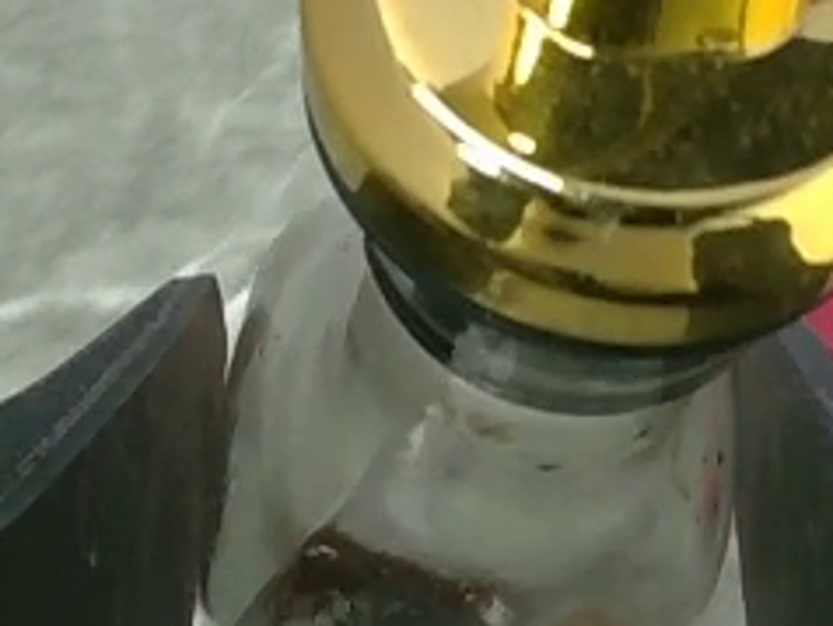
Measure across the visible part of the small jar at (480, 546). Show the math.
Physical size ≈ 4.8 cm
Edge pixels: (233, 469), (700, 616)
Size in the image = √((700 - 233)² + (616 - 469)²) = 490 px
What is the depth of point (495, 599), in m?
0.126
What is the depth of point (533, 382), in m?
0.101
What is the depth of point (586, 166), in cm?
8.2
